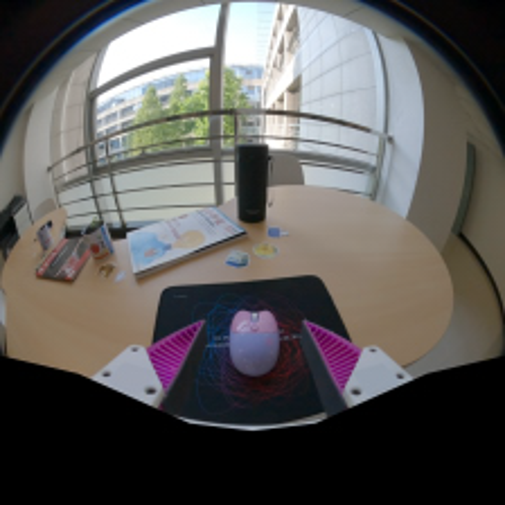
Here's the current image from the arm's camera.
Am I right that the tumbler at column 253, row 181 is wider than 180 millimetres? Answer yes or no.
no
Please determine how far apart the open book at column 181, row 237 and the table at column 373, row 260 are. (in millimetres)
about 473 millimetres
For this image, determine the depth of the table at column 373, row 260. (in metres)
about 0.419 metres
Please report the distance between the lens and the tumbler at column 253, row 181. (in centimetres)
about 47.2 centimetres
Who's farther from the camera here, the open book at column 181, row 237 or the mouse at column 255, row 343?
the open book
